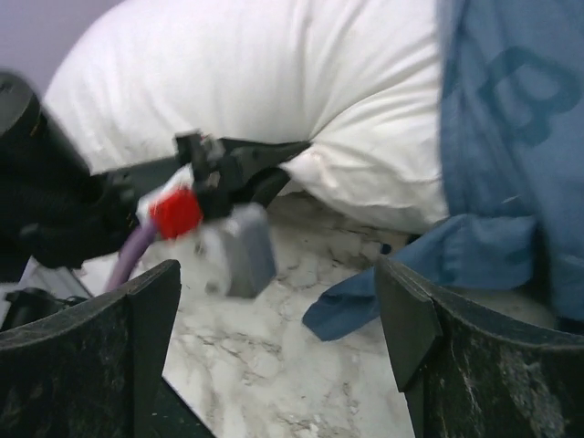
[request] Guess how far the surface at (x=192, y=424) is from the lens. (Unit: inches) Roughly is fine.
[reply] Looks like 16 inches.
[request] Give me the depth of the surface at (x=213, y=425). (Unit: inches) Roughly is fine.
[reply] Approximately 15 inches.
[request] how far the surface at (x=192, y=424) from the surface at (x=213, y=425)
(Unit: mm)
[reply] It comes to 28 millimeters.
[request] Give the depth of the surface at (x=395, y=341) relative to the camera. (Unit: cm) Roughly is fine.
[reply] Approximately 12 centimeters.
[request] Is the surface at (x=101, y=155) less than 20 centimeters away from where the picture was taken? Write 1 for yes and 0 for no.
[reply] 0
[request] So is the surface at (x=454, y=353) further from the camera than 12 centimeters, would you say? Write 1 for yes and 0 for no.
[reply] 0
